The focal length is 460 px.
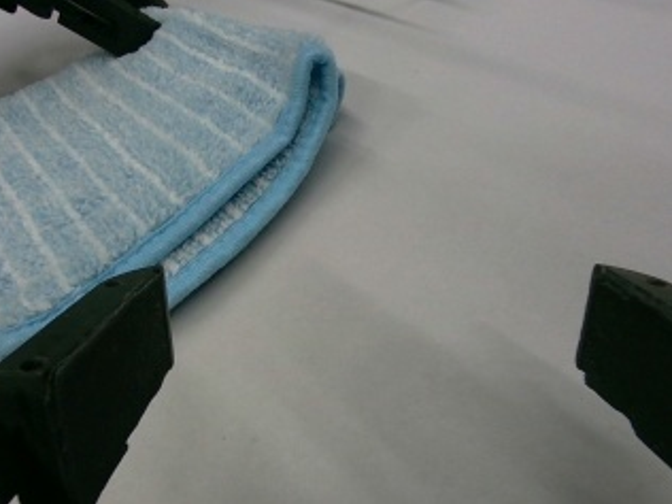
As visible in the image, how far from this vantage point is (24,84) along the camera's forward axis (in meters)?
0.265

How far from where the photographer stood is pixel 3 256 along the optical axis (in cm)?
15.9

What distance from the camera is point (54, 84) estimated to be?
21.3 cm

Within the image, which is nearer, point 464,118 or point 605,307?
point 605,307

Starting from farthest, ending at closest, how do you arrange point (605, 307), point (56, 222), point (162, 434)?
point (56, 222)
point (162, 434)
point (605, 307)

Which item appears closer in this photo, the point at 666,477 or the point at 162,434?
the point at 666,477

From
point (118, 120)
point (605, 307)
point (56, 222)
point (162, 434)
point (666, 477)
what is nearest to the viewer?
point (605, 307)

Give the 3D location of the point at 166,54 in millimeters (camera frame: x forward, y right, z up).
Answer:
(202, -75, 87)

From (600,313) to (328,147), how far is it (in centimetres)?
12.3

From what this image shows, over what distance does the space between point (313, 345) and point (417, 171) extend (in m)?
0.073

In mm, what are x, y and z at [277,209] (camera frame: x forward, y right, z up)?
(159, -20, 15)

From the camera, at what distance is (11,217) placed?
168 millimetres

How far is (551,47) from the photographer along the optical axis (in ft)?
0.617

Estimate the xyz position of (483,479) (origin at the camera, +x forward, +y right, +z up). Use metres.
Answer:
(0.109, 0.035, -0.054)

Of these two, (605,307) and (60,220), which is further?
(60,220)

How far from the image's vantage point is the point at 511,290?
5.29 inches

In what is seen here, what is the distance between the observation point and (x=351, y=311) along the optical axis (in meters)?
0.141

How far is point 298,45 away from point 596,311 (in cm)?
12.5

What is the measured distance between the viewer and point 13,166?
0.184 m

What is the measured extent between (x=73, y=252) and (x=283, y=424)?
90mm

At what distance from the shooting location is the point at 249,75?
178 millimetres

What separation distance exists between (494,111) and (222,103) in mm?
103

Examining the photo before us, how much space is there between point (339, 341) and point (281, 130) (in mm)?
74
